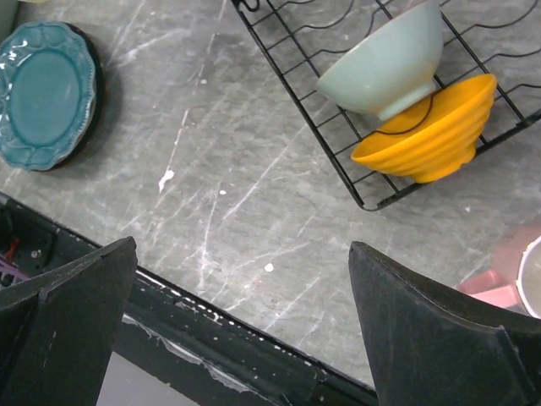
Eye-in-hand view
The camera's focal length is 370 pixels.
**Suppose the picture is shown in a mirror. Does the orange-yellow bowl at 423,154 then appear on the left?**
Yes.

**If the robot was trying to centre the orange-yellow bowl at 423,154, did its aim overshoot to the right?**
No.

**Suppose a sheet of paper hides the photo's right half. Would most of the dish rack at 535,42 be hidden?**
Yes.

